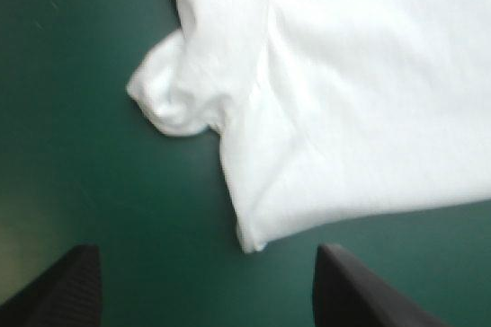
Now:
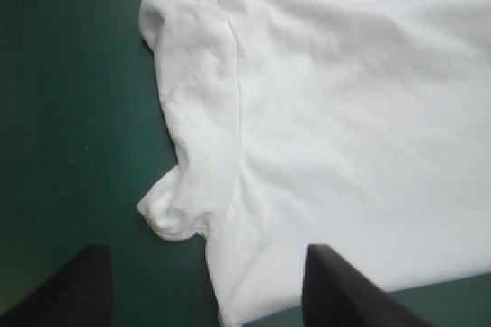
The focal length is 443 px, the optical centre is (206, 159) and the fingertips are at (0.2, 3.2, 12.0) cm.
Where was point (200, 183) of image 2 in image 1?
[212, 54]
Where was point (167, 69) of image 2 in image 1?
out of view
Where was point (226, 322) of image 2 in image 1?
[246, 239]
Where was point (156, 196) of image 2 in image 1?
[152, 72]
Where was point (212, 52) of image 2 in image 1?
out of view
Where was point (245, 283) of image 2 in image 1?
[272, 190]
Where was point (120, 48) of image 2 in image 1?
out of view
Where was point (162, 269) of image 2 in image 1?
[163, 170]
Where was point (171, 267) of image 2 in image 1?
[175, 168]
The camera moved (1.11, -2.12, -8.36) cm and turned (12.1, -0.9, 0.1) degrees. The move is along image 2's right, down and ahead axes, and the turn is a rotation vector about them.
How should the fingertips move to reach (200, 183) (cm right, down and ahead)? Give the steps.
Match in image 1: (212, 54)
Lens distortion: small
Without the rotation = (212, 54) rotated by (-12.1, 0.9, -0.1) degrees = (219, 149)
Parallax in y = 149 - 183 = -34 px
Pixels from centre = 149 - 159 = -10 px
Depth = (focal length × move down - pixels from centre × move ahead) / parallax = (443 × (-2.12) - (-10) × (-8.36)) / (-34) = (-939.16 - 83.6) / (-34) = -1022.76 / (-34) = 30.1 cm
Right of the camera = (x - centre x) × depth / focal length = (200 - 206) × 30.1 / 443 = -0.4 cm
Down from the camera = (y - centre y) × depth / focal length = (183 - 159) × 30.1 / 443 = 1.6 cm
From the fingertips = (right, down, depth) - fingertips = (-0.4, 1.6, 30.1) - (0.2, 3.2, 12.0) = (-0.6, -1.6, 18.1) cm
Would closing now pinch that exact spot? no
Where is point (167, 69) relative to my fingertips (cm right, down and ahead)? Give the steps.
Match in image 1: out of view, so can't triangulate
Depth by eye ≈ 34.0 cm
Right of the camera = (x - centre x) × depth / focal length = (167 - 206) × 34.0 / 443 = -3.0 cm
Down from the camera = (y - centre y) × depth / focal length = (69 - 159) × 34.0 / 443 = -6.9 cm
From the fingertips = (right, down, depth) - fingertips = (-3.0, -6.9, 34.0) - (0.2, 3.2, 12.0) = (-3.2, -10.1, 22.0) cm
Would closing now pinch that exact spot? no
